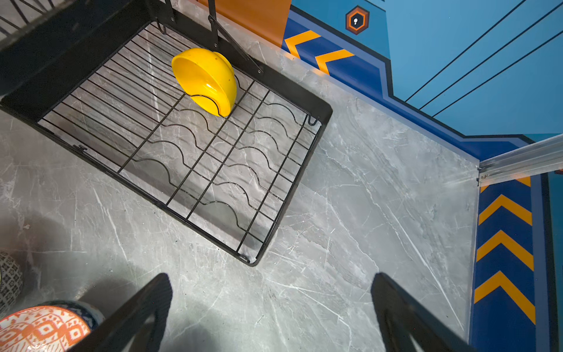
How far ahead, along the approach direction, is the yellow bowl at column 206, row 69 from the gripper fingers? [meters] 0.252
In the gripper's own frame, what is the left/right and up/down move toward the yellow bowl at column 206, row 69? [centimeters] 9.3 to the left; 8.1 up
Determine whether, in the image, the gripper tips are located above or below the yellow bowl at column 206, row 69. below
